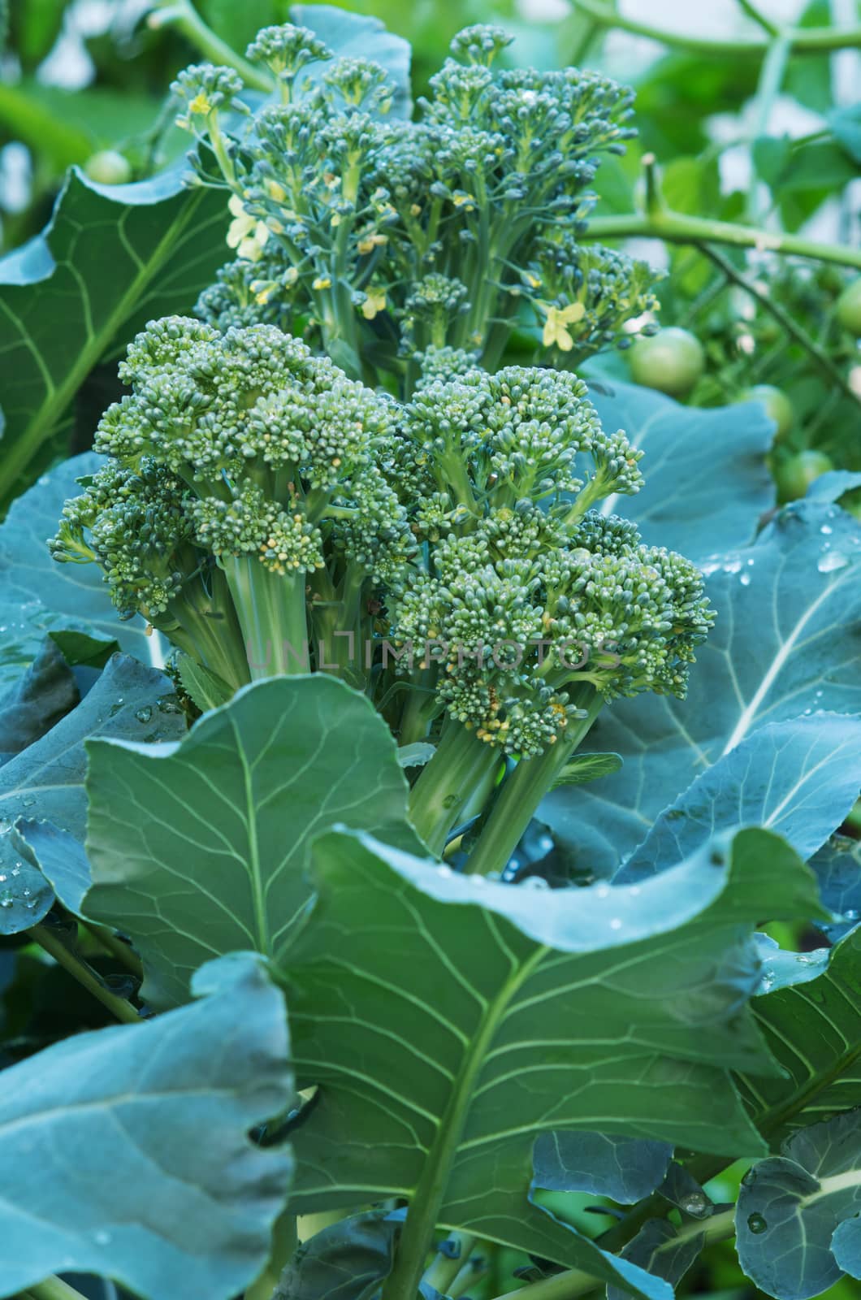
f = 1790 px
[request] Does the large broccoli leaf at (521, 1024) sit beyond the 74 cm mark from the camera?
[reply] No.
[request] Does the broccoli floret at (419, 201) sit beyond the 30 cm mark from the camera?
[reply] Yes.
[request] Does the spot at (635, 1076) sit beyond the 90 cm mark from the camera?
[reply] No.
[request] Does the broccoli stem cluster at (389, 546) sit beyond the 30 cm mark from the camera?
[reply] Yes.
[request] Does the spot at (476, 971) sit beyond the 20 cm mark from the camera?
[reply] Yes.
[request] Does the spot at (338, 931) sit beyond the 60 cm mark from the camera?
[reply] No.
